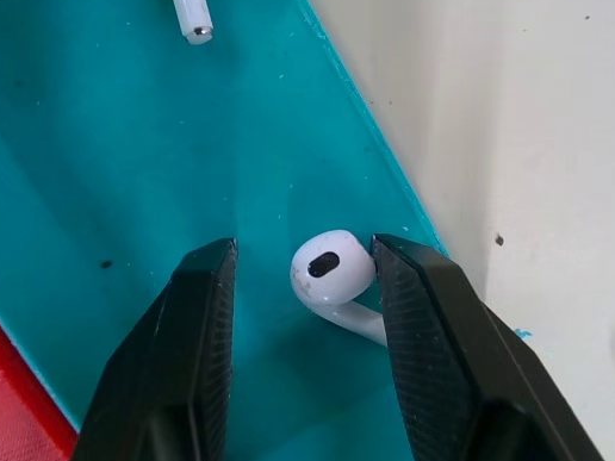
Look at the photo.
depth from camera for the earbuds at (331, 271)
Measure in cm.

10 centimeters

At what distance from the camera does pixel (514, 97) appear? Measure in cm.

12 centimeters

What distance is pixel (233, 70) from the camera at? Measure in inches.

4 inches

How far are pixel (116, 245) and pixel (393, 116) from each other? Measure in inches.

3 inches

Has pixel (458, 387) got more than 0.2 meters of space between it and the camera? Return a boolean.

false

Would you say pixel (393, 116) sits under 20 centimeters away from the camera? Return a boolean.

true

